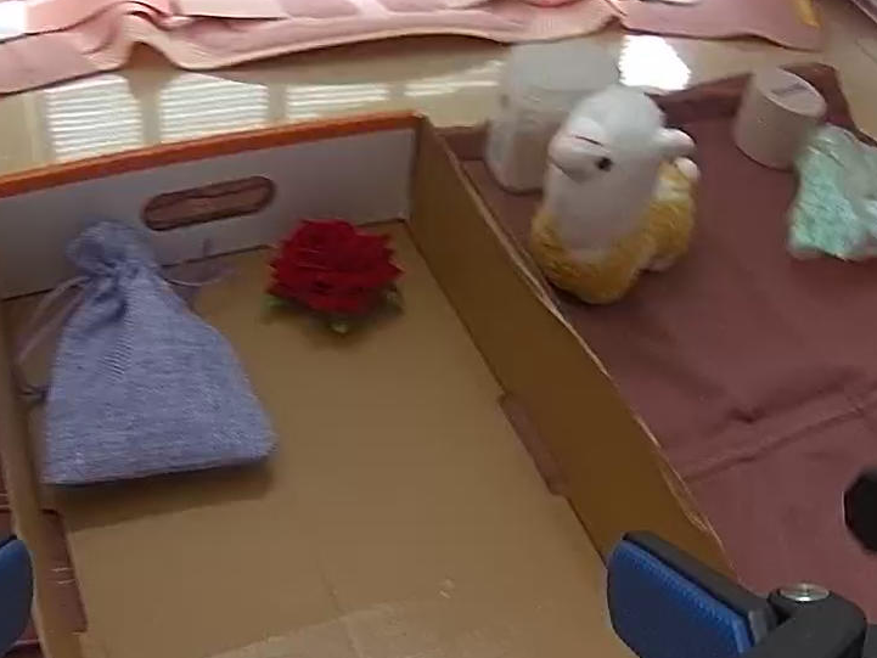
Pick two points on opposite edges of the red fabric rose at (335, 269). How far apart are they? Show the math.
Physical size ≈ 5.1 cm
Edge pixels: (314, 320), (354, 225)
Size in pixels = √((354 − 314)² + (320 − 225)²) = 103 px
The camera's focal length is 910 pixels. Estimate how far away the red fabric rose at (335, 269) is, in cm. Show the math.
Distance from the camera = focal length × physical size ÷ size in pixels = 910 × 5.1 ÷ 103 = 45.1 cm
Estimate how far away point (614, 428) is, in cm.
34.6
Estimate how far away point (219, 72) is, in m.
0.598
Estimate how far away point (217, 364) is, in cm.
38.2
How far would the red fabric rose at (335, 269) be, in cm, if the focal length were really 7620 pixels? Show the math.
Distance from the camera = focal length × physical size ÷ size in pixels = 7620 × 5.1 ÷ 103 = 377.3 cm
